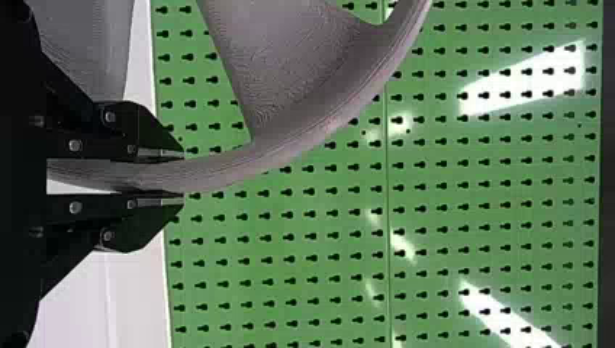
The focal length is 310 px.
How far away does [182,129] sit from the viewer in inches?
29.32

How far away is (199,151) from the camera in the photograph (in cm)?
74.8

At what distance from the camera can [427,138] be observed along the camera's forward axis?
71.7 cm

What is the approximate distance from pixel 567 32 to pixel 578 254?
1.783 ft

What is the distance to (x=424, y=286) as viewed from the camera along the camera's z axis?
718 millimetres

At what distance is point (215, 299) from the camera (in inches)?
27.96

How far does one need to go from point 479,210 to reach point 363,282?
315 mm

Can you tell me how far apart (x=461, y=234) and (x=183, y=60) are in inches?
30.17

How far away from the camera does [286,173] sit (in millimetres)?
721

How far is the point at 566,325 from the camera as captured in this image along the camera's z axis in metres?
0.77

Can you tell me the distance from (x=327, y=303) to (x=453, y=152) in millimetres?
451

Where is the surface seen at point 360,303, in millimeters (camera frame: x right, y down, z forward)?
(118, 292, 719)

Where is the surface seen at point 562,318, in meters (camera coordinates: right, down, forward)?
(0.619, 0.346, 0.757)

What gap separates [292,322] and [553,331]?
643 millimetres

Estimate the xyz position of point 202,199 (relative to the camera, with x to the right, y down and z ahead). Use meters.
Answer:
(-0.242, 0.051, 0.710)

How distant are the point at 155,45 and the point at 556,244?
1.06 metres

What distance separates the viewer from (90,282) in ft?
1.59

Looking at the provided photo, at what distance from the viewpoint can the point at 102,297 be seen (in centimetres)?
50.1
